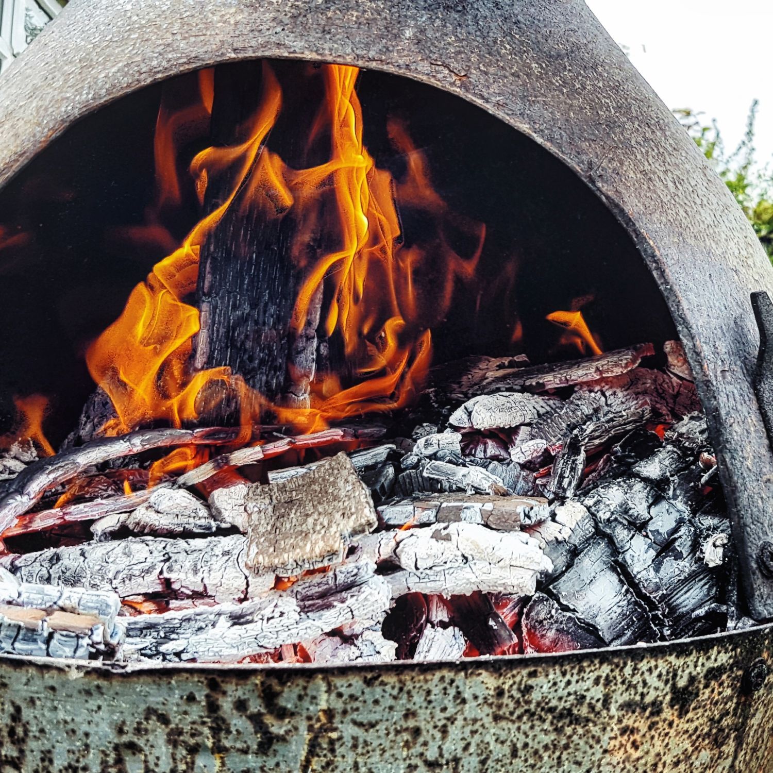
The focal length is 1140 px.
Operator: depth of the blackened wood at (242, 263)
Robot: Roughly 78 centimetres.
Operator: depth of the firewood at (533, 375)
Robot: Roughly 79 centimetres.
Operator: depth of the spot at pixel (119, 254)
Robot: Roughly 83 centimetres.
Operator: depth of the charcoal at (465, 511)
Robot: Roughly 64 centimetres.
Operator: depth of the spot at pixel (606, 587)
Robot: Roughly 64 centimetres.
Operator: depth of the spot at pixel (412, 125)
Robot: Roughly 83 centimetres.
